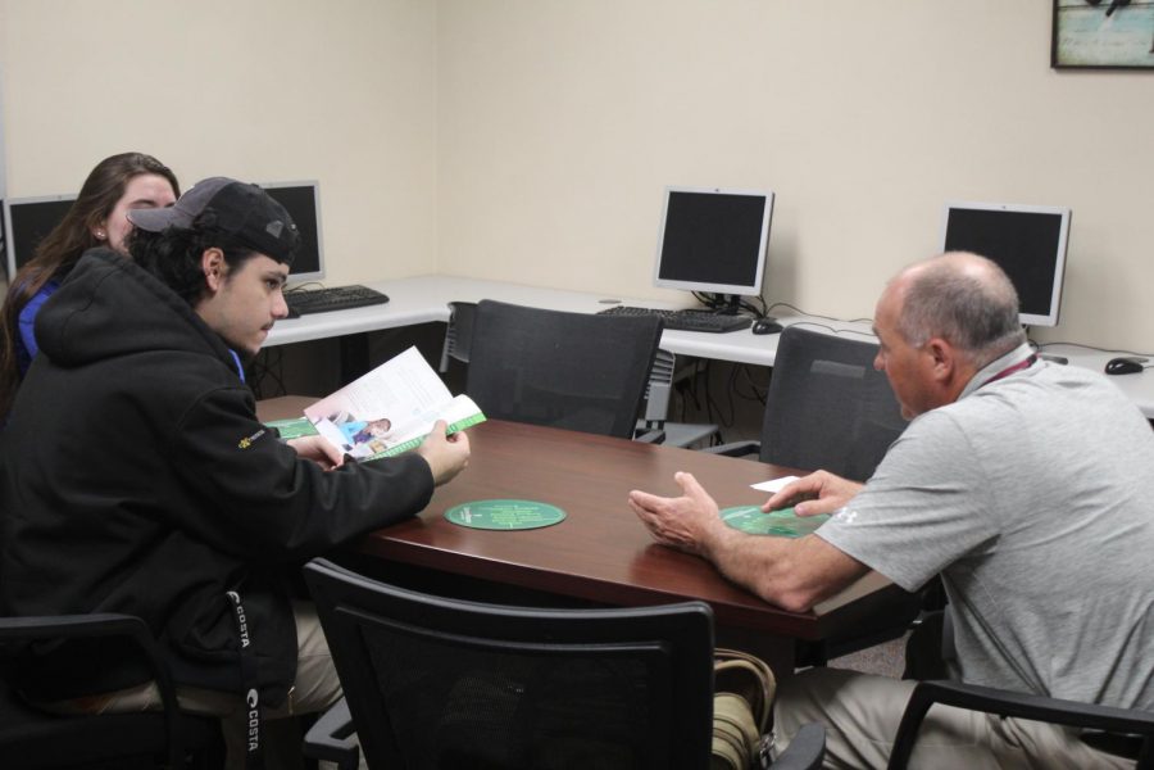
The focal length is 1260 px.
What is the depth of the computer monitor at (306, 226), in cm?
451.6
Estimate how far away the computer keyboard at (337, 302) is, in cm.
442.0
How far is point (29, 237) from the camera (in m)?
3.695
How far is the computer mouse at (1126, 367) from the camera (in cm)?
359.2
